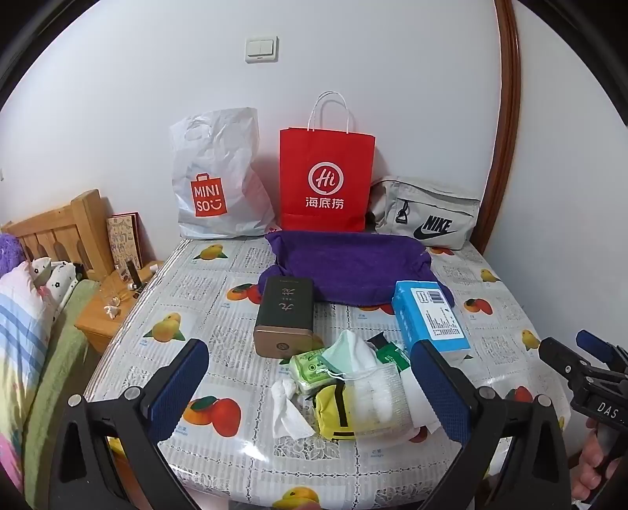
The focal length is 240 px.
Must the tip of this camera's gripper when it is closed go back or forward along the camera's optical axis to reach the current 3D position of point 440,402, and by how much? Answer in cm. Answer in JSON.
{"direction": "back", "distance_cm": 5.5}

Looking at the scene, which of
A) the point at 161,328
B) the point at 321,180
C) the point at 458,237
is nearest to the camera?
the point at 161,328

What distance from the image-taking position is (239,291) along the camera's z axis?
44.9 cm

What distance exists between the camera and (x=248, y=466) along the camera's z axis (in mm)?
205

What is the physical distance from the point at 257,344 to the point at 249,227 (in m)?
0.34

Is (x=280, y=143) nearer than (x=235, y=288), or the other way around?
(x=235, y=288)

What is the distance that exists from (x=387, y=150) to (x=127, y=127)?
85.0 centimetres

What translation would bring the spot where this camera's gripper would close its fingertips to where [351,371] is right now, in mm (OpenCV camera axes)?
(52, 88, 148)

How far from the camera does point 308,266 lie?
517 millimetres

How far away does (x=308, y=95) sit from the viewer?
1.731ft

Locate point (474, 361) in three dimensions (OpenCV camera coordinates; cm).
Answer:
(29.0, 15.6, 33.2)

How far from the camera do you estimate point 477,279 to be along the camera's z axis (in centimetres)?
52.8

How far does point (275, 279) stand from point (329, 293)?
9.8cm

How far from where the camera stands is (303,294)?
0.36 m

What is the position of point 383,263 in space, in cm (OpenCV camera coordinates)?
(17.1, -2.1, 54.5)

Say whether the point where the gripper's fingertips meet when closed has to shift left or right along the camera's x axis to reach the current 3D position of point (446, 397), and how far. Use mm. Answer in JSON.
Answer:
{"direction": "right", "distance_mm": 52}

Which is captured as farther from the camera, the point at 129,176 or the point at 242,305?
the point at 129,176

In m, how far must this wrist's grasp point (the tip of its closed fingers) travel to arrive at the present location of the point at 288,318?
0.20

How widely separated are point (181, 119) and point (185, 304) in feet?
1.82

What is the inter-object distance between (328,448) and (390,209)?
575mm

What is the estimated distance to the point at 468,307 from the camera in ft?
1.45

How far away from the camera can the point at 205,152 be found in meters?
0.44

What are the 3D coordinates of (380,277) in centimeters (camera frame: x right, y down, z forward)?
(14.9, 1.1, 49.8)

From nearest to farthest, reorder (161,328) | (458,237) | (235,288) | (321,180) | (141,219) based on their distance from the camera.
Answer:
(161,328) < (235,288) < (321,180) < (458,237) < (141,219)

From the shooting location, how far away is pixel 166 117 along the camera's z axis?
0.52 meters

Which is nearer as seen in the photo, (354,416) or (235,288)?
(354,416)

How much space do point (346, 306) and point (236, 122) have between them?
439 mm
